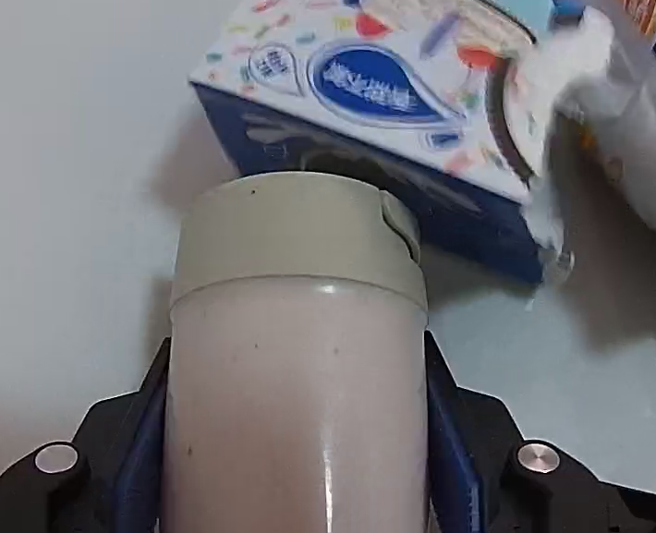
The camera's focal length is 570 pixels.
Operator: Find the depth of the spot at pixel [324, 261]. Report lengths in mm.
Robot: 90 mm
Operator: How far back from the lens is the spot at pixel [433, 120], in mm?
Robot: 97 mm
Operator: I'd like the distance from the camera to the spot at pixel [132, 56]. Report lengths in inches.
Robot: 6 in
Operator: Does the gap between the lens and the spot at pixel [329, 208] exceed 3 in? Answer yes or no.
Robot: yes
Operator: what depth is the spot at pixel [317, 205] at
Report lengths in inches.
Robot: 4 in
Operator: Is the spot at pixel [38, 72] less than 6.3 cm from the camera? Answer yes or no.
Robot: no
